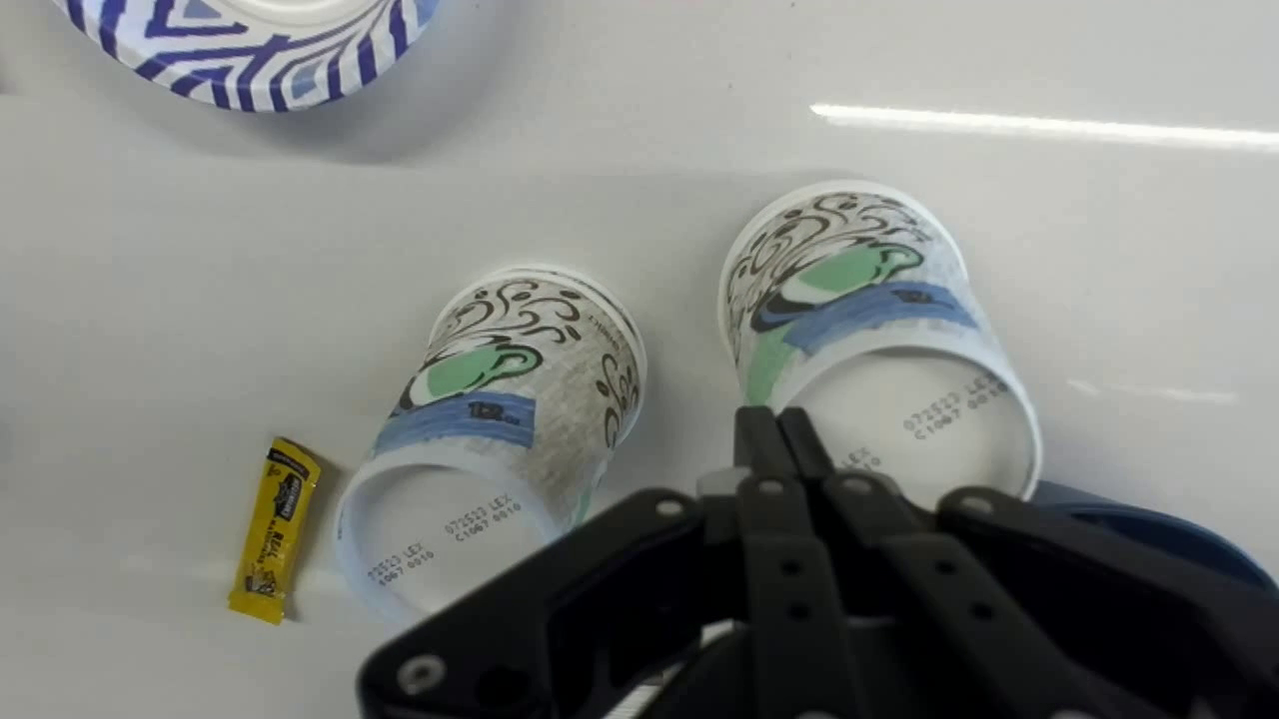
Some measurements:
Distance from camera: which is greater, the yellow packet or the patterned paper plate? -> It would be the yellow packet.
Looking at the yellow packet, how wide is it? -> Roughly 2.6 centimeters.
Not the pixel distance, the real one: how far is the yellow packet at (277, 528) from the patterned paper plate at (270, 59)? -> Roughly 21.6 centimeters in a straight line.
